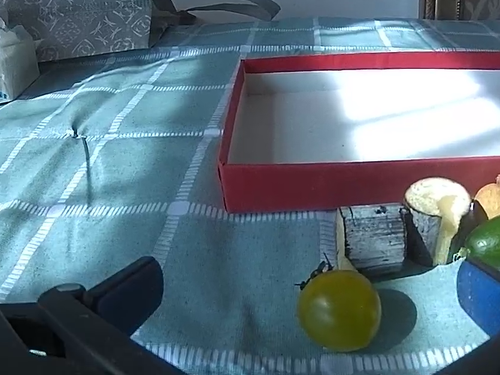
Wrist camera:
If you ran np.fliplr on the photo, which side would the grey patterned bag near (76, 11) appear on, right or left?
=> right
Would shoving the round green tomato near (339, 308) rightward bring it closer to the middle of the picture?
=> no
